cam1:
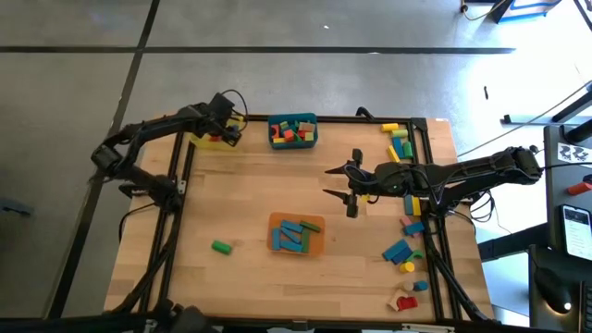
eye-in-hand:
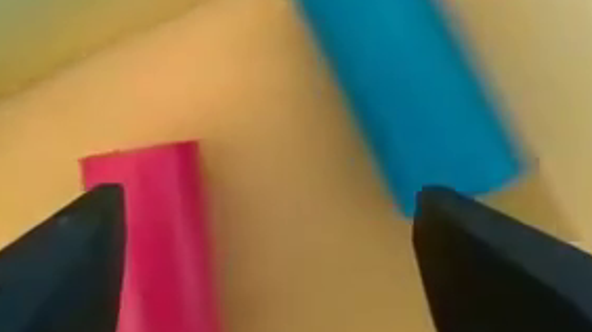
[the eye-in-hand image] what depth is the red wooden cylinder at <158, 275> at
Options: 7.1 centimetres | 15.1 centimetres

15.1 centimetres

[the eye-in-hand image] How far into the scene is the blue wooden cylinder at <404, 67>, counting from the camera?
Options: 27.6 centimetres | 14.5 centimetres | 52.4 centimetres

14.5 centimetres

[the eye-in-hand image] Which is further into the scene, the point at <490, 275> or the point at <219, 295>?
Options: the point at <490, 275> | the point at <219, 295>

the point at <219, 295>

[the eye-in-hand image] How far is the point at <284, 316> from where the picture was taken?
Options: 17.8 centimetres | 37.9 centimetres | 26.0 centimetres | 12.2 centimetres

17.8 centimetres

